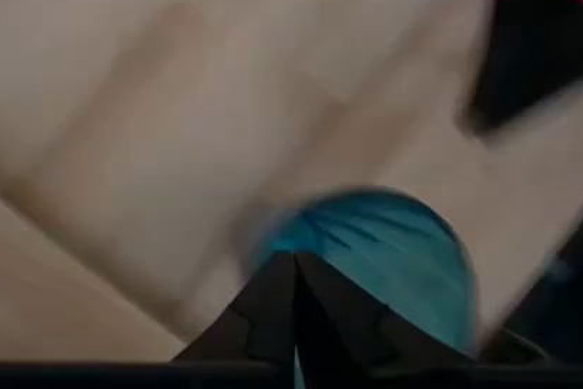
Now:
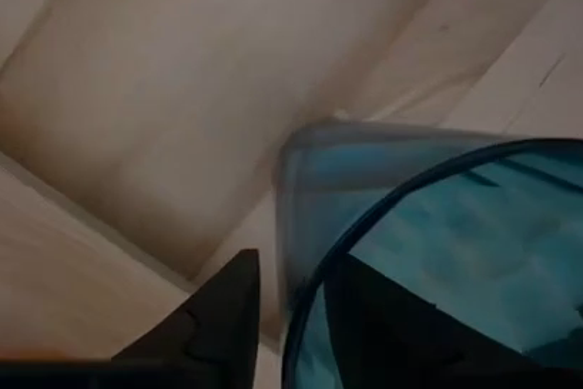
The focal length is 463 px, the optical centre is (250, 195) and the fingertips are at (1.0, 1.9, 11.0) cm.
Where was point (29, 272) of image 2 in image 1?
[45, 315]
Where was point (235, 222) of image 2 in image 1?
[199, 285]
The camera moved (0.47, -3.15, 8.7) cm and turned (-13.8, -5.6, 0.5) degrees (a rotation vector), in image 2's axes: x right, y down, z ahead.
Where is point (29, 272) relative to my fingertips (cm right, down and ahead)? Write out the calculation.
In image 1: (45, 315)
Lens distortion: small
With the camera's turn undone = (45, 315) rotated by (13.8, 5.6, -0.5) degrees = (103, 200)
Parallax in x = 103 - 29 = 74 px
Pixels from centre = 103 - 250 = -147 px
Depth = (focal length * move right - pixels from centre * move ahead) / parallax = (463 * 0.47 - (-147) * 8.7) / 74 = (217.61 - (-1278.9)) / 74 = 1496.51 / 74 = 20.2 cm
Right of the camera = (x - centre x) * depth / focal length = (29 - 250) * 20.2 / 463 = -9.6 cm
Down from the camera = (y - centre y) * depth / focal length = (272 - 195) * 20.2 / 463 = 3.4 cm
From the fingertips = (right, down, depth) - fingertips = (-9.6, 3.4, 20.2) - (1.0, 1.9, 11.0) = (-10.6, 1.5, 9.2) cm
Between the fingers? no
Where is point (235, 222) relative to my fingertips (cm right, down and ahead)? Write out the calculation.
In image 1: (199, 285)
Lens distortion: small
With the camera's turn undone = (199, 285) rotated by (13.8, 5.6, -0.5) degrees = (245, 172)
Parallax in y = 172 - 222 = -50 px
Pixels from centre = 172 - 195 = -23 px
Depth = (focal length * move down - pixels from centre * move ahead) / parallax = (463 * (-3.15) - (-23) * 8.7) / (-50) = (-1458.45 - (-200.1)) / (-50) = -1258.35 / (-50) = 25.2 cm
Right of the camera = (x - centre x) * depth / focal length = (235 - 250) * 25.2 / 463 = -0.8 cm
Down from the camera = (y - centre y) * depth / focal length = (222 - 195) * 25.2 / 463 = 1.5 cm
From the fingertips = (right, down, depth) - fingertips = (-0.8, 1.5, 25.2) - (1.0, 1.9, 11.0) = (-1.8, -0.4, 14.2) cm
Between the fingers? no
